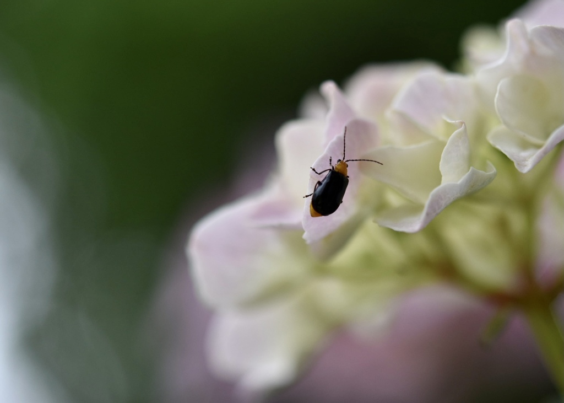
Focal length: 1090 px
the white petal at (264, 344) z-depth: 0.122 m
